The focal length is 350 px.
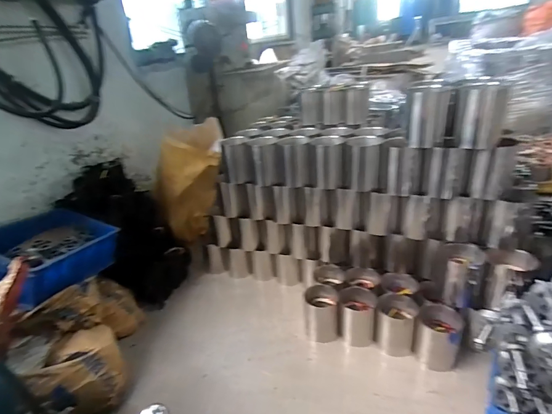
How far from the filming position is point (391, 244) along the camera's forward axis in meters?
1.285

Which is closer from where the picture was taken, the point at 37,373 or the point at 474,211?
the point at 37,373

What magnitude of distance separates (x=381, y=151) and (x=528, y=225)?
1.548 feet

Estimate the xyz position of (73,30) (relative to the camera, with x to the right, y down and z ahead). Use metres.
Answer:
(-0.844, -0.732, 1.389)

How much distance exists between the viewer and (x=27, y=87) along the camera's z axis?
4.012 feet

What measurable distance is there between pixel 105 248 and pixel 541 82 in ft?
8.822

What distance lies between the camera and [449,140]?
42.37 inches

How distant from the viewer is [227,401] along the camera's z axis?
1016mm

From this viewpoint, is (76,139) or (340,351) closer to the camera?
(340,351)

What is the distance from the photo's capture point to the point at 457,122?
41.30 inches

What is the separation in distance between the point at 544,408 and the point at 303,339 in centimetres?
67.0

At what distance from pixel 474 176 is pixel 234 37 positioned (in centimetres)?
182.8

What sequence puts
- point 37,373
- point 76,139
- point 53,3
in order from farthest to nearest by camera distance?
point 76,139 → point 53,3 → point 37,373

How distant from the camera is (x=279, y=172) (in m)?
1.311

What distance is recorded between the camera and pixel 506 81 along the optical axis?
2.423 m

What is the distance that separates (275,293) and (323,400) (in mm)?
555

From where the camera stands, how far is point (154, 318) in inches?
51.77

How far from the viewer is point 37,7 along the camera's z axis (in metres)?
1.239

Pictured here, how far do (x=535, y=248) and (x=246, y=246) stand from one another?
101.1 centimetres

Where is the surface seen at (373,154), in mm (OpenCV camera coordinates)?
(313, -171, 1170)

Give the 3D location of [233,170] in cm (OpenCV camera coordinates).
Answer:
(-17.0, -14.2, 137.7)

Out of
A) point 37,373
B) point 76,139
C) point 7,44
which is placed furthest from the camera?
point 76,139

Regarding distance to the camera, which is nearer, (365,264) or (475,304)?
(475,304)
